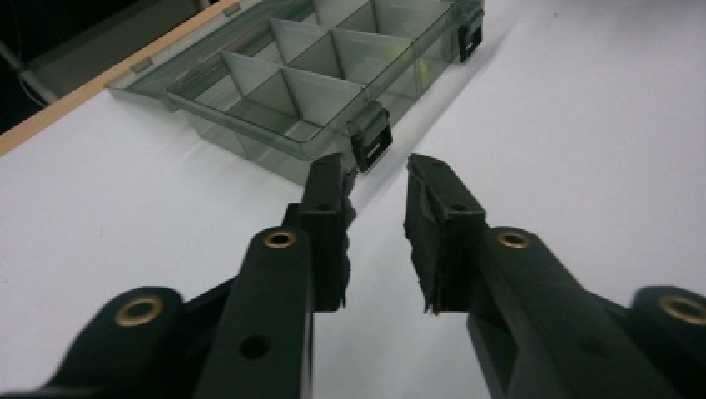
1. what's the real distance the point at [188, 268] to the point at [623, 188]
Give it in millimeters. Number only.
215
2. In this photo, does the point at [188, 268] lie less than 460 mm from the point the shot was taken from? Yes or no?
Yes.
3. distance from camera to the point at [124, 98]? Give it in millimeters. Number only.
321
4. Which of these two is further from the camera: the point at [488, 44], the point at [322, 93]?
point at [488, 44]
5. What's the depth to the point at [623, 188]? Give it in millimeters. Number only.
166
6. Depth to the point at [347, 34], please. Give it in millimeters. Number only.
233
